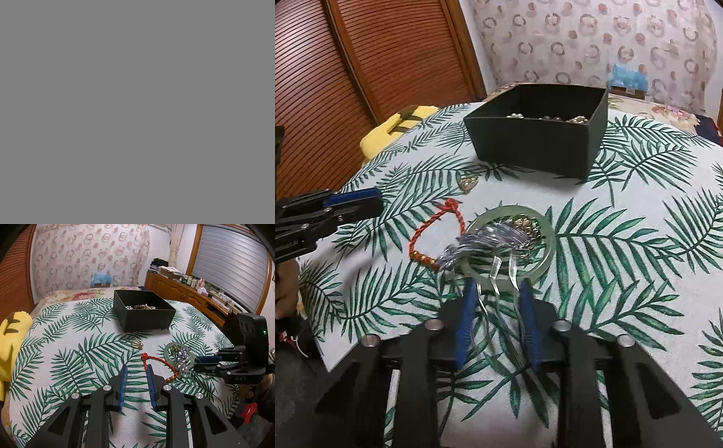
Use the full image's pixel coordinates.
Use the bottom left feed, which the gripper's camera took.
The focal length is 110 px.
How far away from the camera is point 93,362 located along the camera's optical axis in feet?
0.537

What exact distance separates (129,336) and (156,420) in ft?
0.559

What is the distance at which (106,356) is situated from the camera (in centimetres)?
17.8

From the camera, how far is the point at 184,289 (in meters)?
1.336

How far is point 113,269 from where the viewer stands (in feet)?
5.537

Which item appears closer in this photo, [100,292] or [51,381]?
[51,381]

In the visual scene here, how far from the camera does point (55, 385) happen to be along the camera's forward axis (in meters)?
0.115

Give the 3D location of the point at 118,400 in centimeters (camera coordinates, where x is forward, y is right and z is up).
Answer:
(6.9, -1.4, -4.3)

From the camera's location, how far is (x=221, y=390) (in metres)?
0.156

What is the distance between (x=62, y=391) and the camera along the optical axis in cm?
11.4

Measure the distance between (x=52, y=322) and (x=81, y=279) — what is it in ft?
6.290

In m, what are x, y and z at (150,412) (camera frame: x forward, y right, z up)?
(0.122, 0.018, -0.098)

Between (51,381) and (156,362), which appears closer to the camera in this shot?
(51,381)

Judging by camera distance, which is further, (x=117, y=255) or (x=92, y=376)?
(x=117, y=255)

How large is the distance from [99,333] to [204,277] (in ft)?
6.635

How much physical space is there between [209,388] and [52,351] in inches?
12.51

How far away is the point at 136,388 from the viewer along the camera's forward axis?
0.147 meters
